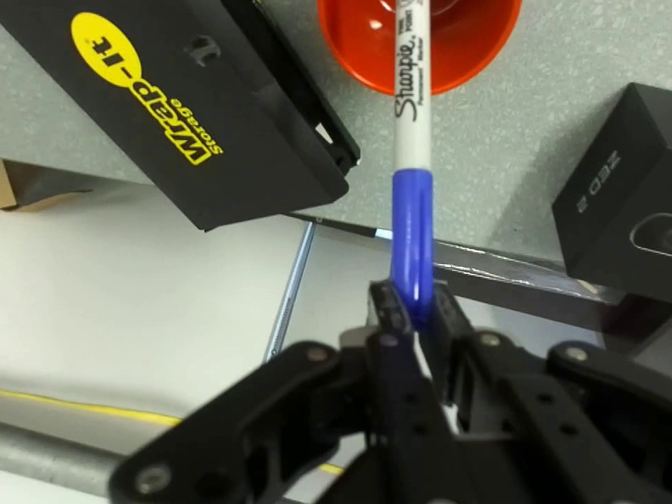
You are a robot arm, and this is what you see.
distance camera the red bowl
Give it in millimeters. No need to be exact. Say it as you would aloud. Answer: Two hundred sixty-four millimetres
